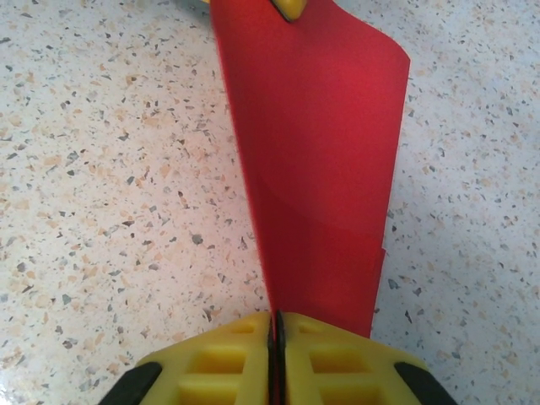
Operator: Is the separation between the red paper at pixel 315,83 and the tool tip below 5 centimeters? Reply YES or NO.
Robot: NO
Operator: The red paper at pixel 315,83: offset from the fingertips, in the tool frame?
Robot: right by 1.7 centimeters, up by 5.7 centimeters, forward by 7.6 centimeters
